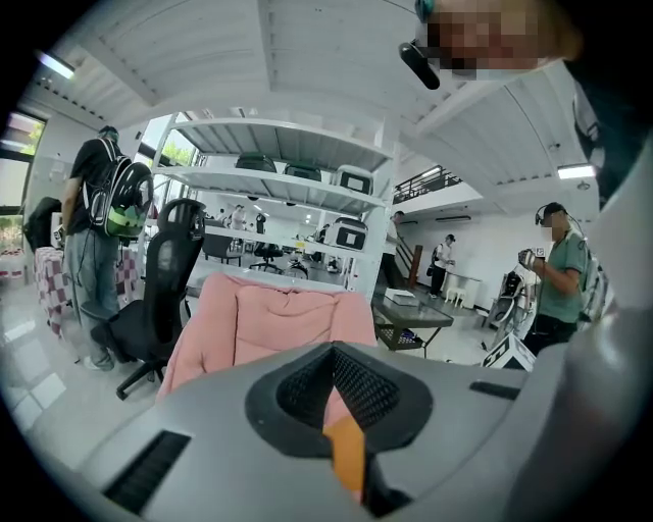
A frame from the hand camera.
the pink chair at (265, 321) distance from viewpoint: 504 millimetres
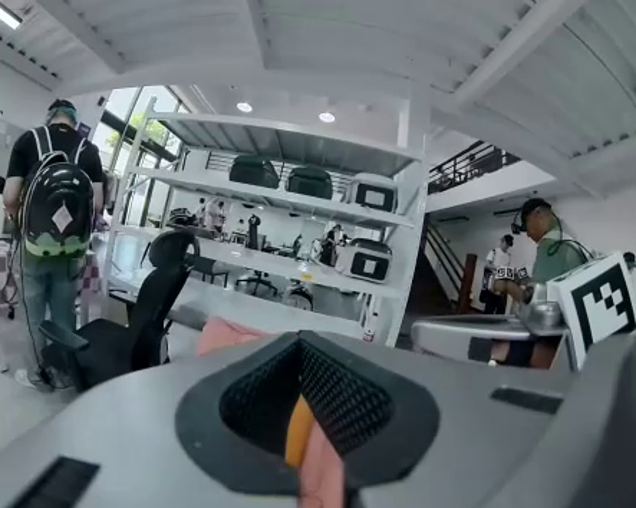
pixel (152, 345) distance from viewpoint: 795 millimetres
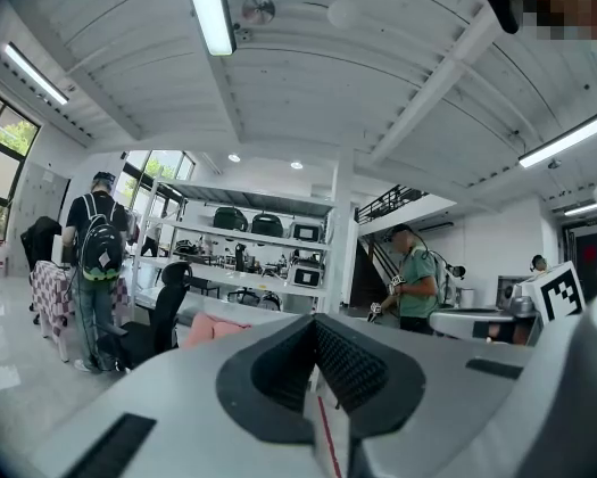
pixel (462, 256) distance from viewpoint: 3041 millimetres
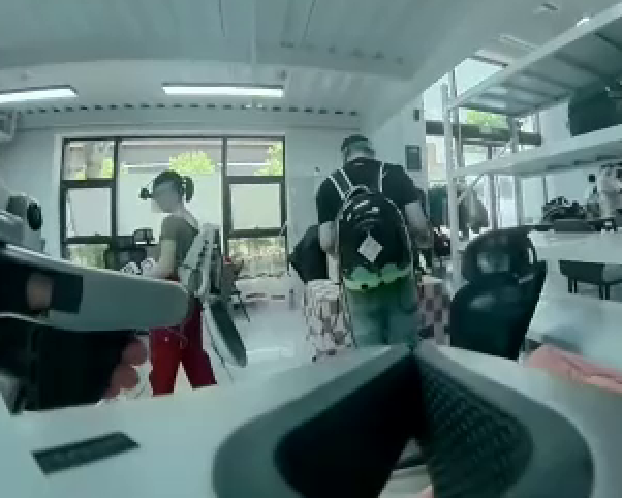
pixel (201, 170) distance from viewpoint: 4969 millimetres
